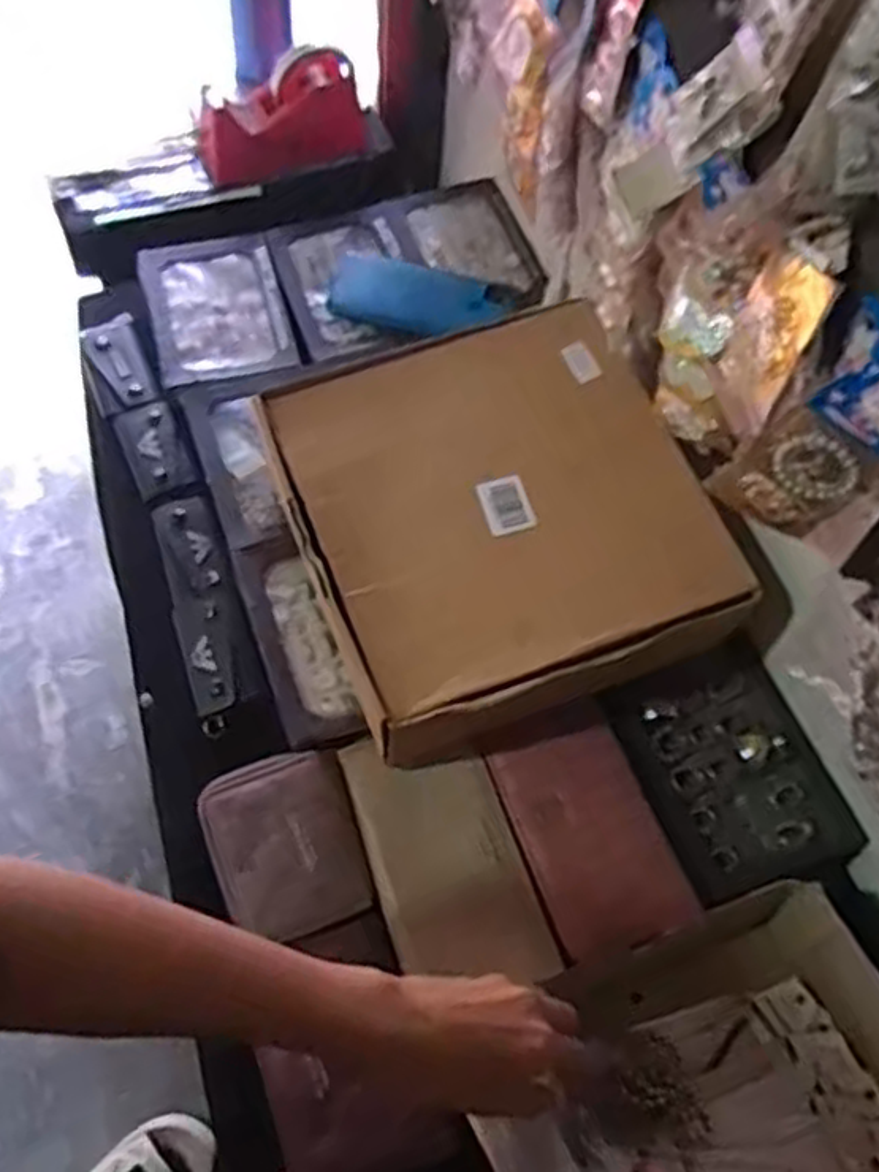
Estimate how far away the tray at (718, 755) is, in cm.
68.9
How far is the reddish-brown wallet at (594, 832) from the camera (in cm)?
65.3
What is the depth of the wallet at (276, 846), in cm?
64.4
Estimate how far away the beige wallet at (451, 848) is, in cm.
65.3
